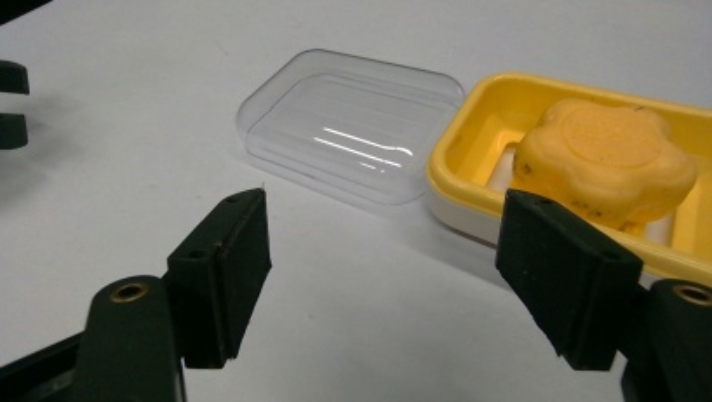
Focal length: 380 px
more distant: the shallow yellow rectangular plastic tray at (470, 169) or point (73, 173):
Point (73, 173).
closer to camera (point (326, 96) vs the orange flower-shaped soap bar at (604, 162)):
The orange flower-shaped soap bar at (604, 162).
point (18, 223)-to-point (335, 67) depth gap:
7 cm.
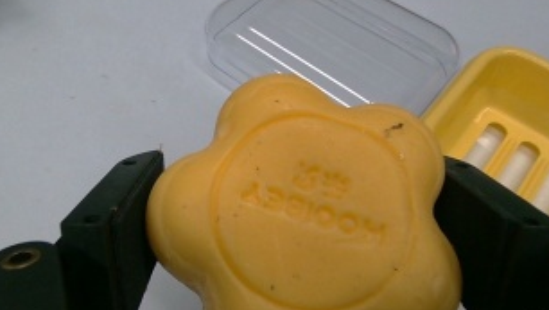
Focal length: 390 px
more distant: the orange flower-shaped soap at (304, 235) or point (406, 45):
Point (406, 45).
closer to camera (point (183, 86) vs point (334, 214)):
Point (334, 214).
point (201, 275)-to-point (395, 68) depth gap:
17 cm.
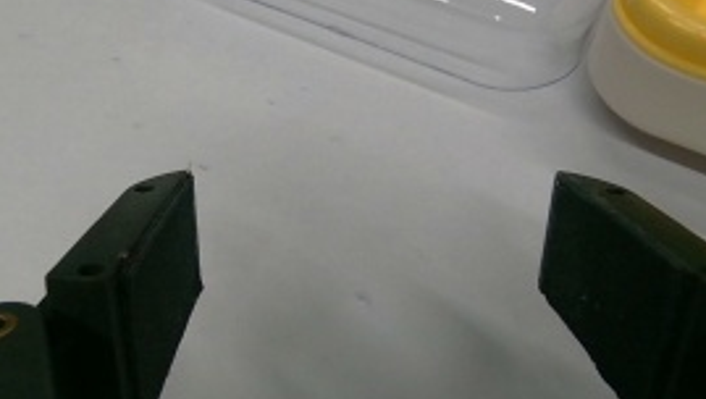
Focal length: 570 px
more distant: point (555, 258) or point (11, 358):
Point (555, 258).
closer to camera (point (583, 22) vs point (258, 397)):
Point (258, 397).
